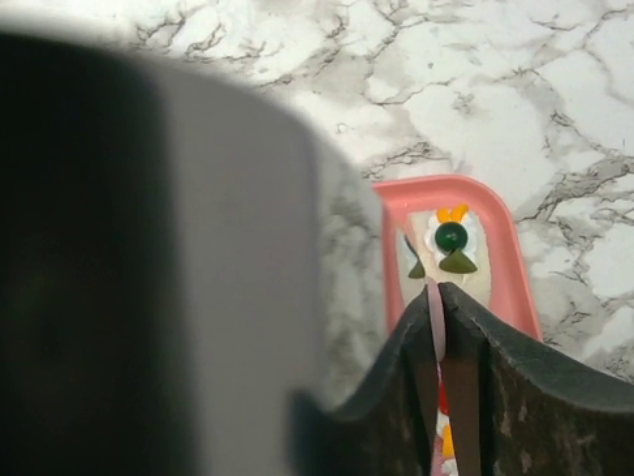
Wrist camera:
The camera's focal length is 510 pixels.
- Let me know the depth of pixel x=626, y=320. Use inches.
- 10.6 in
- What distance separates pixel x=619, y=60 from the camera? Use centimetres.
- 31.7 cm
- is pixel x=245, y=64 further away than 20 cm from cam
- yep
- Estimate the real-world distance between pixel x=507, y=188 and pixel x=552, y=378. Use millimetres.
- 237 mm
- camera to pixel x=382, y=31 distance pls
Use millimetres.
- 327 mm
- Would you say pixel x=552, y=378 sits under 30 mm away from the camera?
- nope
